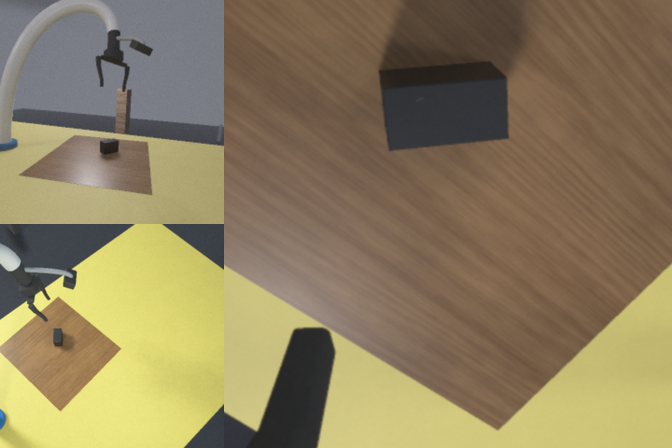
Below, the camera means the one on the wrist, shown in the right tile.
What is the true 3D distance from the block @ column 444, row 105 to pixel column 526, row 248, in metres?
Roughly 0.127 metres.
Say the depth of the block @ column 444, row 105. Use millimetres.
Roughly 304 millimetres.
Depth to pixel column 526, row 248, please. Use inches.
Roughly 15.5 inches.
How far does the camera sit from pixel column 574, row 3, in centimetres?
Roughly 33.4 centimetres.
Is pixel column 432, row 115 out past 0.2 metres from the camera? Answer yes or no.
Yes.
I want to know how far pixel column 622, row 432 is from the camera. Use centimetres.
Roughly 47.7 centimetres.
